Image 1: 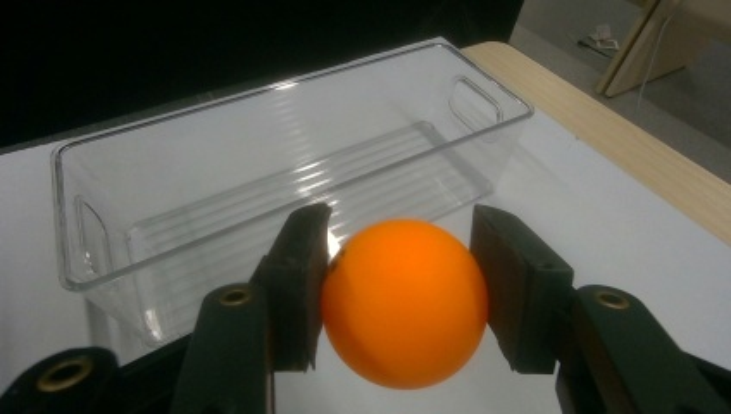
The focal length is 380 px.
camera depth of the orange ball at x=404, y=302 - 7.6 centimeters
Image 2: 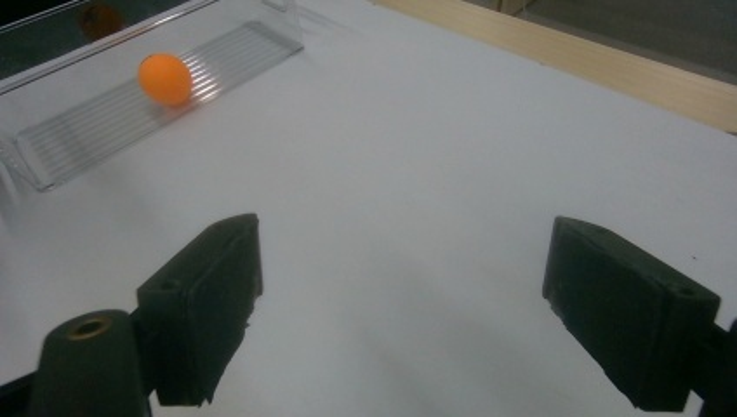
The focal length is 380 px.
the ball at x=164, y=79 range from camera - 29.9 centimeters
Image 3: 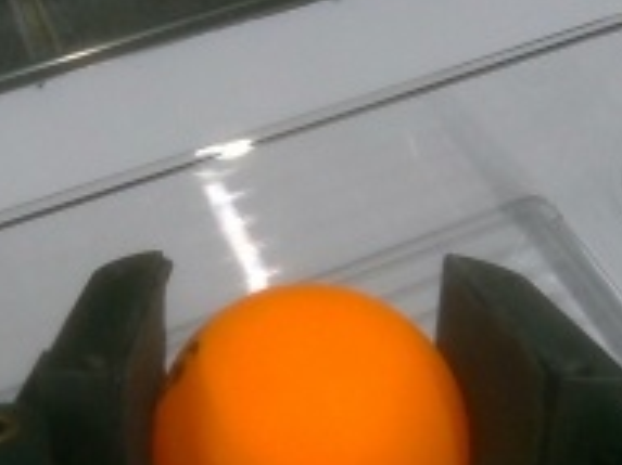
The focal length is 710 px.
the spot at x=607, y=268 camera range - 23.1 centimeters
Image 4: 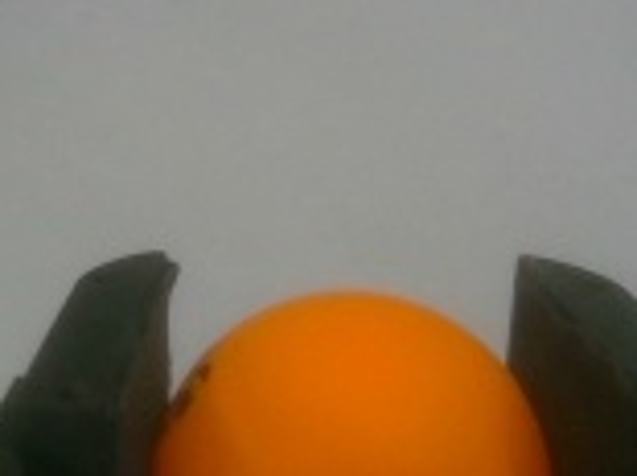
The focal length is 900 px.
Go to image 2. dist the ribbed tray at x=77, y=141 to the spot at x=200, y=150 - 11.1 centimeters
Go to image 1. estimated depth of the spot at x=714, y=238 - 26.3 centimeters
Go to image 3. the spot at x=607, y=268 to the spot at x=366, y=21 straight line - 13.5 centimeters
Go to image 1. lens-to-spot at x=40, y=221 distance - 25.0 centimeters
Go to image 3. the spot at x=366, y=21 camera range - 29.3 centimeters
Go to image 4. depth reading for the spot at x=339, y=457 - 7.5 centimeters
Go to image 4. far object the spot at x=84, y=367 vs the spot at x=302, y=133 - The spot at x=302, y=133
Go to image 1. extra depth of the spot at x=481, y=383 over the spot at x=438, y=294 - 12.1 centimeters
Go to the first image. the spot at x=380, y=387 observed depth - 19.5 centimeters
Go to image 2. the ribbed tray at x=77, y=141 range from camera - 30.7 centimeters
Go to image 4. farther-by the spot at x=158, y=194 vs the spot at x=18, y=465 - 18.6 centimeters
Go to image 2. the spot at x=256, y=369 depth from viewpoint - 18.8 centimeters
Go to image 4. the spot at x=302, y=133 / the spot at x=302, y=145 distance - 0.5 centimeters
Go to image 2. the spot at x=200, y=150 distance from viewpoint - 28.9 centimeters
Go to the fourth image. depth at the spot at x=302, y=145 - 26.9 centimeters
